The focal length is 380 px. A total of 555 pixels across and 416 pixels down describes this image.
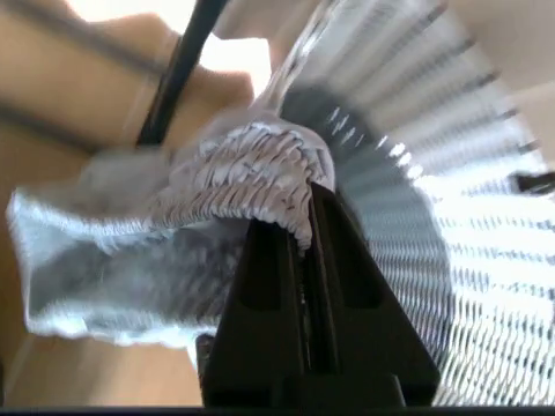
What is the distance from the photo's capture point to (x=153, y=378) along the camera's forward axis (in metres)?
0.666

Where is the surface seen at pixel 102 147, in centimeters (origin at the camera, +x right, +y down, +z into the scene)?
(-29.2, -10.1, 61.9)

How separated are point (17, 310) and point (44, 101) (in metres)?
0.335

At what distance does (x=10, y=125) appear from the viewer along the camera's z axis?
56.5 centimetres

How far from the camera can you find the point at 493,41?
38.0 cm

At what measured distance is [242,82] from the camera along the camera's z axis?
674 mm

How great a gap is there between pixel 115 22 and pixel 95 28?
0.107 feet

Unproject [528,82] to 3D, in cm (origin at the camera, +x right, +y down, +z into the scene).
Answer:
(25.6, -12.8, 39.1)

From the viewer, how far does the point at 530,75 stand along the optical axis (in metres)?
0.385

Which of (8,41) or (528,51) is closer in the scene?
(528,51)

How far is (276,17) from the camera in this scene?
25.08 inches

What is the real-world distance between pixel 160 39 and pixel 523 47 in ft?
1.722

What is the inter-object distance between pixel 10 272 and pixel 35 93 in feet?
0.930

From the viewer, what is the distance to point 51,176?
0.593 meters

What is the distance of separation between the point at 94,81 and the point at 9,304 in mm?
380

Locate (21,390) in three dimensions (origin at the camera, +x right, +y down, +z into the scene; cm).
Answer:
(-41.3, 29.3, 59.1)

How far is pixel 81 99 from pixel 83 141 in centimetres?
6.7

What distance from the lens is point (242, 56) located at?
67.0cm

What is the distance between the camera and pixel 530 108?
410mm

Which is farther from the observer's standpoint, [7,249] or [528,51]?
[7,249]
